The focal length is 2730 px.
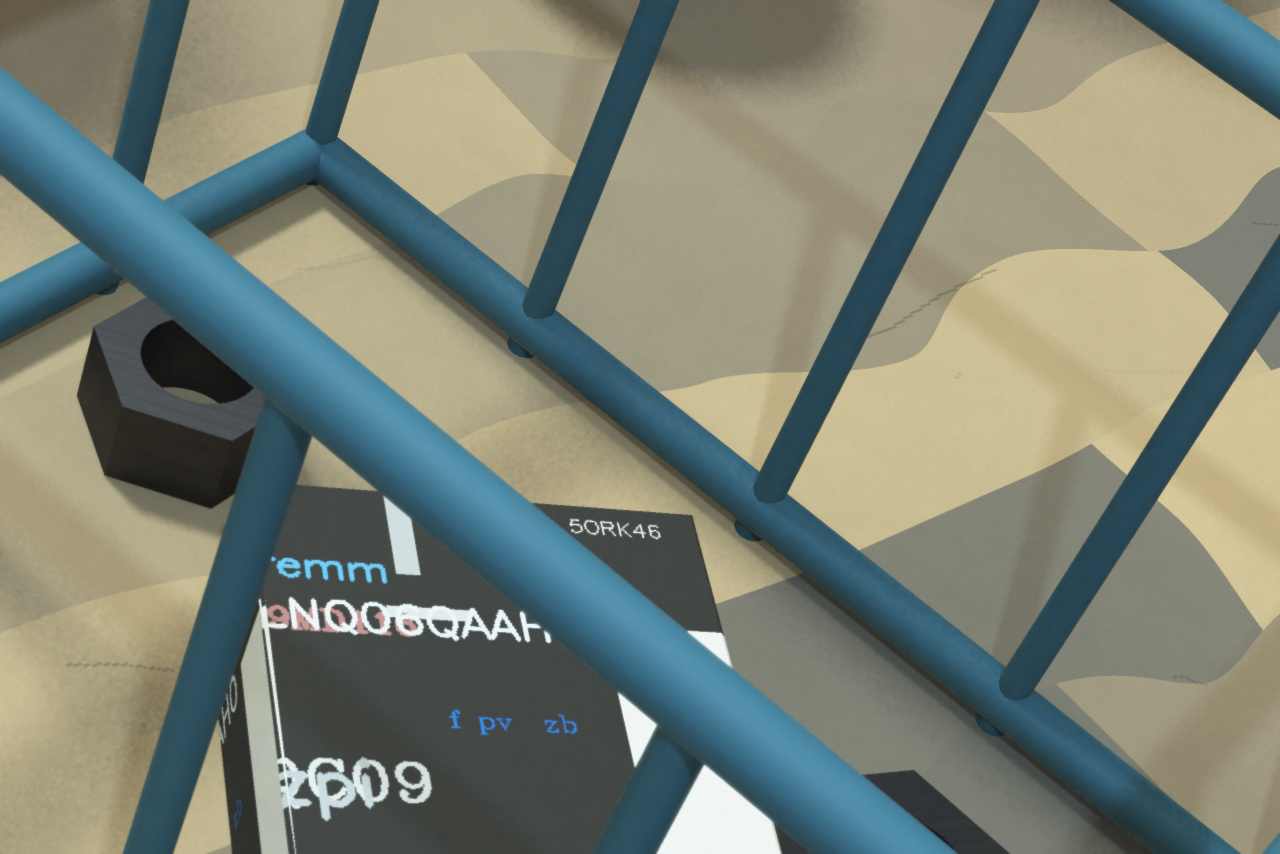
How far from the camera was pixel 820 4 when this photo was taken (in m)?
0.624

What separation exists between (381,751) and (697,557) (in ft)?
0.235

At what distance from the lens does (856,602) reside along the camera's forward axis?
1.576 ft

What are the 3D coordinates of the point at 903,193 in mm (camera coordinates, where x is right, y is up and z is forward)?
(42, 38, 439)

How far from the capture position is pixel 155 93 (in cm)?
45.4

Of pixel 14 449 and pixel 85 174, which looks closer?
pixel 85 174

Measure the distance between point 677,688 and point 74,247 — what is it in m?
0.238

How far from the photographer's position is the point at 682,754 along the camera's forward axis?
27.4cm

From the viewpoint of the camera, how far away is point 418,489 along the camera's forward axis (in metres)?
0.279

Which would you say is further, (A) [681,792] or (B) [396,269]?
(B) [396,269]

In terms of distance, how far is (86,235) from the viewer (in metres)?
0.293

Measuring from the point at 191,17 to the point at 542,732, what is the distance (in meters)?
0.206

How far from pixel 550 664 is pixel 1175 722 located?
0.138 m

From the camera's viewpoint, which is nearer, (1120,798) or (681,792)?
(681,792)

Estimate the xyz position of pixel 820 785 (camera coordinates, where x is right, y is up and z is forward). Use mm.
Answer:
(18, -35, 265)

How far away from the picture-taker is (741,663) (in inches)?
18.53

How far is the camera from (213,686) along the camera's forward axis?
32.0cm
